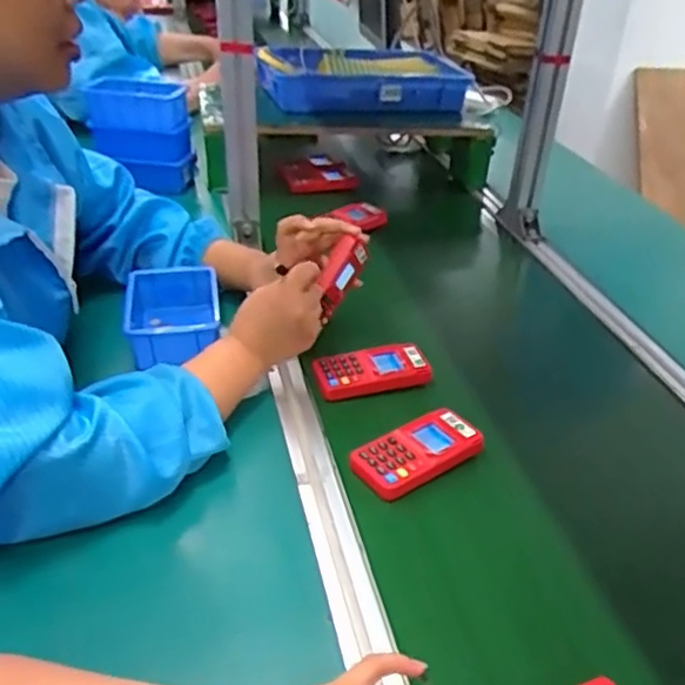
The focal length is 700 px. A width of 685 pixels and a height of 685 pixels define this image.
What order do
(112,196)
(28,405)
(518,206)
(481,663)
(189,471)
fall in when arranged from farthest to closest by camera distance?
(518,206) → (112,196) → (481,663) → (189,471) → (28,405)

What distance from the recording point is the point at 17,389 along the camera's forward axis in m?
0.527

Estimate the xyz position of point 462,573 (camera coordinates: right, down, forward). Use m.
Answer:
(0.133, 0.256, 0.738)

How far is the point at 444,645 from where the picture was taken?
0.707m

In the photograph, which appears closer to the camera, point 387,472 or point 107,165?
point 387,472

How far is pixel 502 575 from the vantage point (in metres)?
0.736

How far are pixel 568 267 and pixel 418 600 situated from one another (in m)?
0.550

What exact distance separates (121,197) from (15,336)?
1.205 ft

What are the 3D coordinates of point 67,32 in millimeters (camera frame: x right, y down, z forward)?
(-211, -238, 603)

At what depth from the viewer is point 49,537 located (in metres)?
0.558

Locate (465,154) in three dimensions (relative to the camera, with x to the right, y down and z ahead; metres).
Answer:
(0.218, -0.318, 1.240)

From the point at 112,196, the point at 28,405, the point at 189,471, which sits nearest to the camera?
the point at 28,405

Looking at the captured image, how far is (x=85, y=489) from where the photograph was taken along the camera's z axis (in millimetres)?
552

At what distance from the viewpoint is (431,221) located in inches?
47.08

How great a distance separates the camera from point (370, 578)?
1.849 feet

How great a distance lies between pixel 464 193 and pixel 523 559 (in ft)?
2.279

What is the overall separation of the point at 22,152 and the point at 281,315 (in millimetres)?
285

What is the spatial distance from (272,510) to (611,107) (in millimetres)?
2019

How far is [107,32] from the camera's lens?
1.406 meters

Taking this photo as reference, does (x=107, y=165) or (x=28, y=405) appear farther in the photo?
(x=107, y=165)

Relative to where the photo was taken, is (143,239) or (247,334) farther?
(143,239)

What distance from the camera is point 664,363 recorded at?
32.32 inches

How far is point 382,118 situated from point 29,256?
0.773 metres
